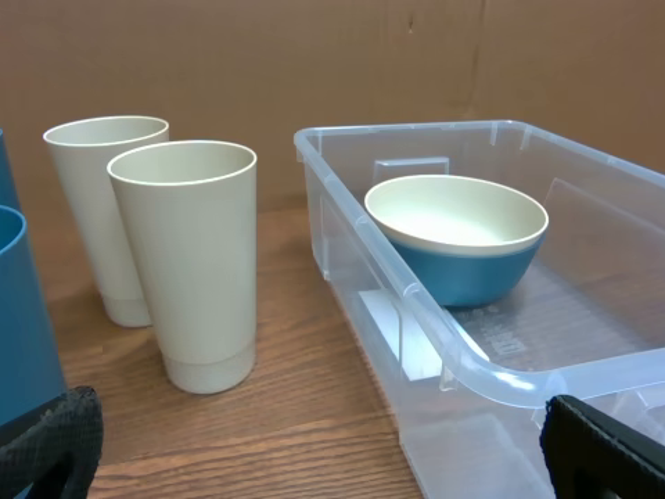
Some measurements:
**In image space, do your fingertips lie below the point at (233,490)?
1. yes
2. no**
2.

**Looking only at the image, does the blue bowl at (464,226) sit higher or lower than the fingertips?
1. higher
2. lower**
1.

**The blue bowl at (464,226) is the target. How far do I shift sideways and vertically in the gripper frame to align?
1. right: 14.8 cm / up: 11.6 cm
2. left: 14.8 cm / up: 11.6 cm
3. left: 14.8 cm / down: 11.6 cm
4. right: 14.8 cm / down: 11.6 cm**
4.

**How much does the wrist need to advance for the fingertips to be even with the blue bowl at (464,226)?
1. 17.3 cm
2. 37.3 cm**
2.

